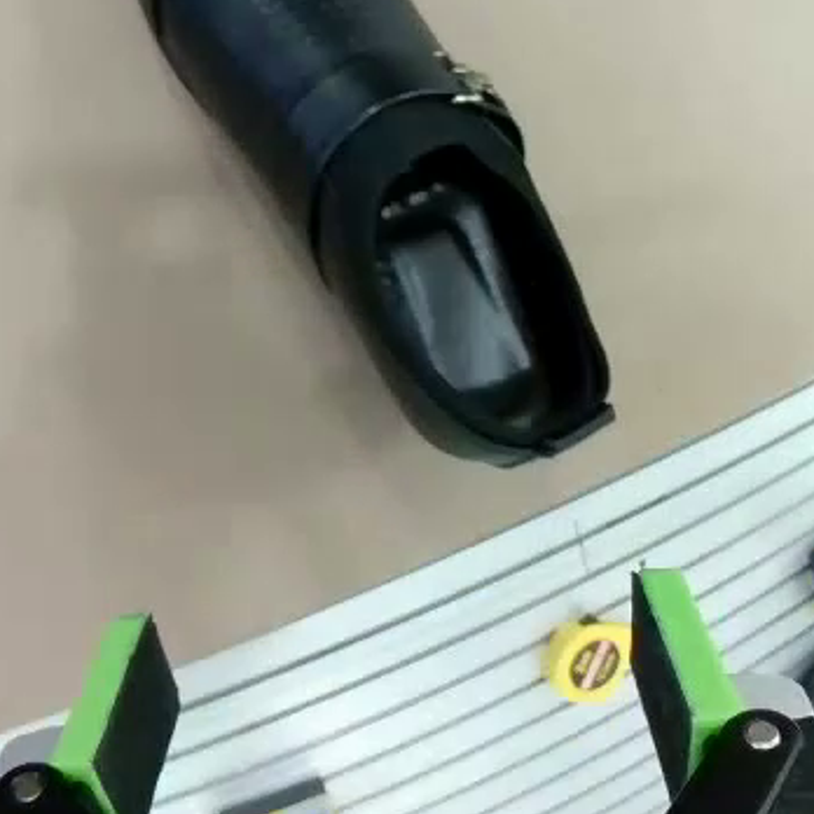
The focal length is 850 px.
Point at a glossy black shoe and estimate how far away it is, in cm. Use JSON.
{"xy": [384, 143], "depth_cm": 22.8}
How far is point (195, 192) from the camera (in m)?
0.306
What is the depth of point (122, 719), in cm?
11.9
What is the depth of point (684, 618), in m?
0.121
